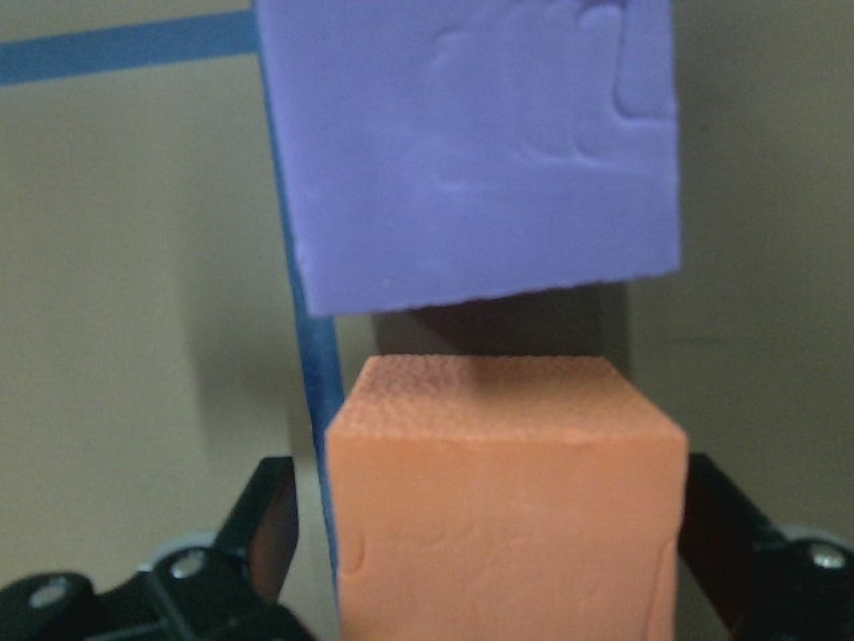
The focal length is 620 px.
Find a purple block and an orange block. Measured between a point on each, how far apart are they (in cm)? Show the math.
Purple block: pixel (481, 148), depth ≈ 9.3 cm
Orange block: pixel (509, 506), depth ≈ 10.5 cm
Gap in the image plane ≈ 5.7 cm
Depth gap = 10.5 − 9.3 = 1.2 cm
Distance = √(gap in the image plane² + depth gap²) = √(5.7² + 1.2²) = 5.8 cm
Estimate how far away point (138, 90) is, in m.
0.154
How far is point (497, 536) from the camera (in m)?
0.106
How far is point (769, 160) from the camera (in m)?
0.151
